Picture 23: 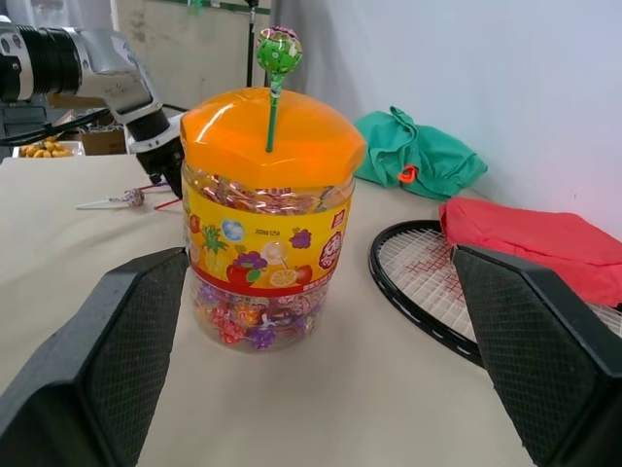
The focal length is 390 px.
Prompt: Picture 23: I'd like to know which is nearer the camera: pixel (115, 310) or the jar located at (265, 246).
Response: It looks like pixel (115, 310) is nearer.

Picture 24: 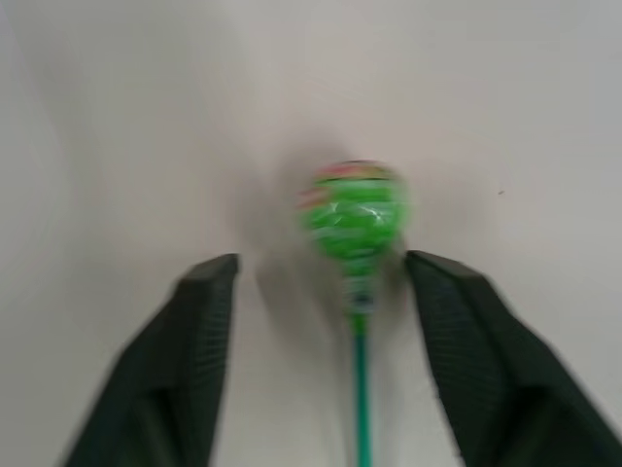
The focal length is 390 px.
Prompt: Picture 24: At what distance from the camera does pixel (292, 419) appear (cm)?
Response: About 9.9 cm from the camera.

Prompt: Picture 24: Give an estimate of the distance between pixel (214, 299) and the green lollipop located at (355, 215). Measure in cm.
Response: Just about 3.7 cm.

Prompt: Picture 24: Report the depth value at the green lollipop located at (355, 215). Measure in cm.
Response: The green lollipop located at (355, 215) sits about 9.0 cm away.

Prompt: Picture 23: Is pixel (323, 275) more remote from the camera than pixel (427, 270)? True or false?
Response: False.

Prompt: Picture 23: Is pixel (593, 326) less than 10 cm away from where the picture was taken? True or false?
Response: True.

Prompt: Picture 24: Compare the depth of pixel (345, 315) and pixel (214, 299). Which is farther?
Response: Probably pixel (345, 315).

